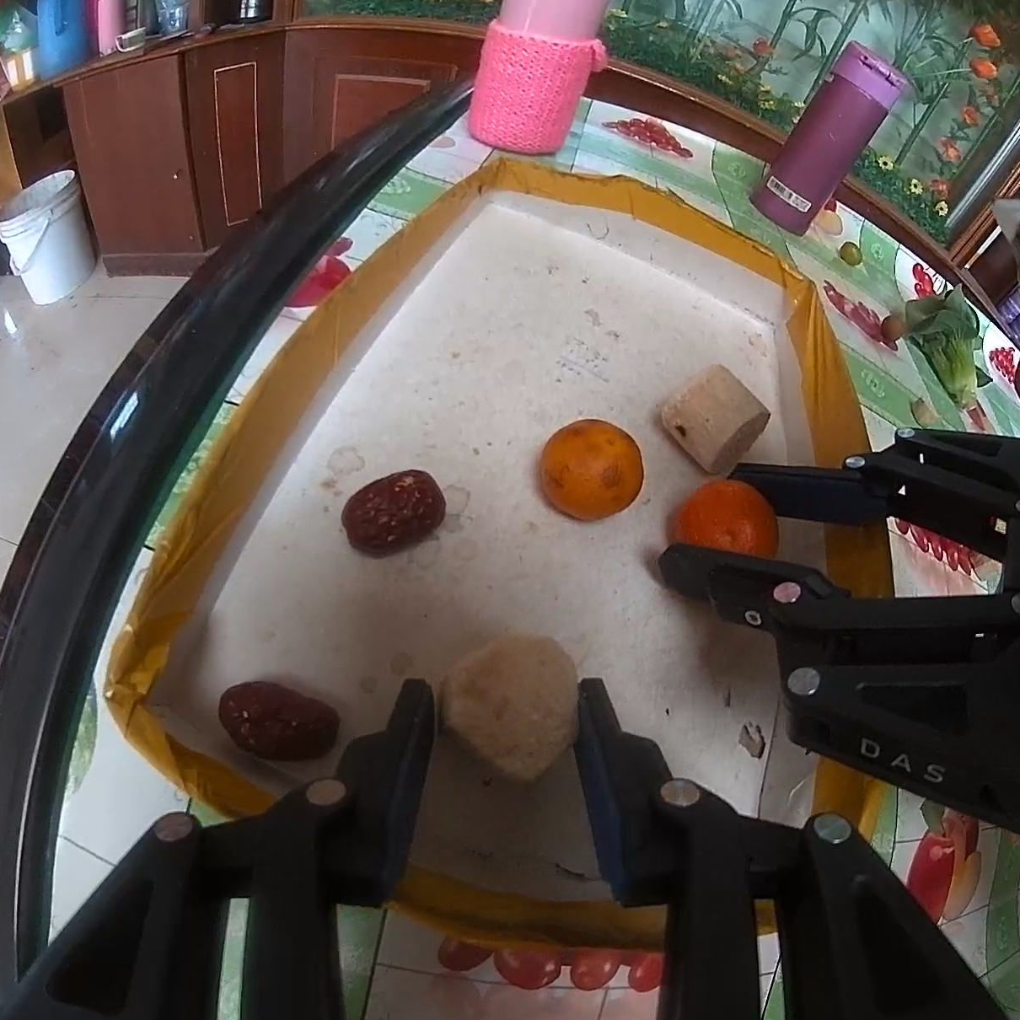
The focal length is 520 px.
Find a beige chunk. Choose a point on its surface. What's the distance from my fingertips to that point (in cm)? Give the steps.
Where the fingertips would meet: pixel (499, 695), depth ≈ 13.1 cm
Beige chunk: pixel (509, 696), depth ≈ 10.6 cm
Ahead = object depth - fingertip depth = 10.6 - 13.1 = -2.5 cm
Right of the fingertips ≈ 0.2 cm
Down from the fingertips ≈ -0.6 cm
Straight-line distance = √(ahead² + right² + down²) = √((-2.5)² + 0.2² + (-0.6)²) = 2.6 cm
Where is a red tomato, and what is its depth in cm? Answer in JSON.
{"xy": [528, 970], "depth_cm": 10.9}
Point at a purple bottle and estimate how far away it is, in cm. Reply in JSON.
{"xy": [804, 168], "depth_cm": 29.4}
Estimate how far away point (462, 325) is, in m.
0.192
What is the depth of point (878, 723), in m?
0.074
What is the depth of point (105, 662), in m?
0.116
